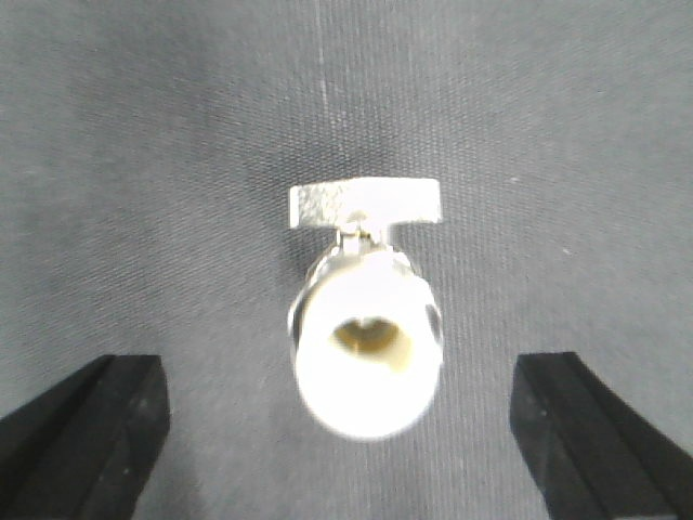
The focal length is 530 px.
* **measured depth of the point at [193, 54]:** 20.3 cm
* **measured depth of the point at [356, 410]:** 13.4 cm
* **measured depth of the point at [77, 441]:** 8.5 cm
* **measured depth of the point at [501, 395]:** 21.8 cm
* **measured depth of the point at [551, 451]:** 9.0 cm
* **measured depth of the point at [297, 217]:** 16.8 cm
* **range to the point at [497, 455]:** 22.2 cm
